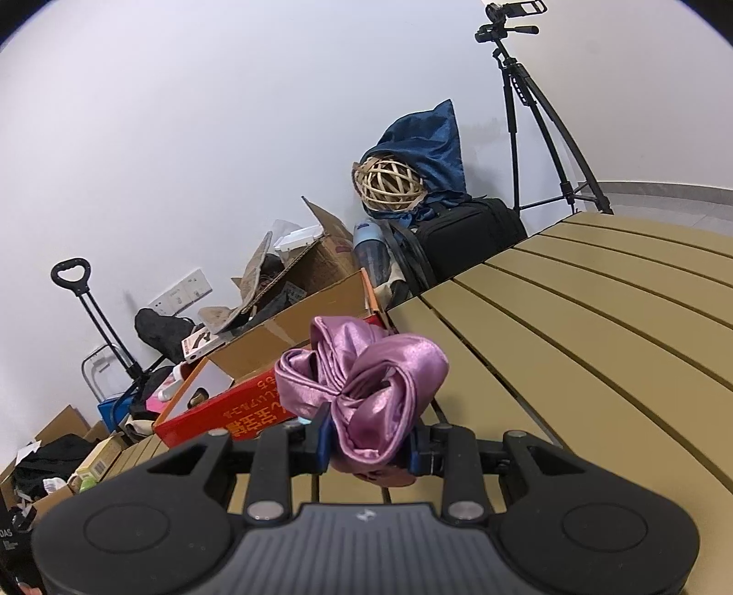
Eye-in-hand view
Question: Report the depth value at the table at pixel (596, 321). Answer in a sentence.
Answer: Seen from the camera, the table at pixel (596, 321) lies at a depth of 0.260 m.

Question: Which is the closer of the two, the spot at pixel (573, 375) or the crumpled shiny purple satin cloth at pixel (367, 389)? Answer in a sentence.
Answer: In this photo, of the spot at pixel (573, 375) and the crumpled shiny purple satin cloth at pixel (367, 389), the one closer to the camera is the crumpled shiny purple satin cloth at pixel (367, 389).

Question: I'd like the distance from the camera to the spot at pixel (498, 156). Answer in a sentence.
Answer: The distance from the camera to the spot at pixel (498, 156) is 1.025 m.

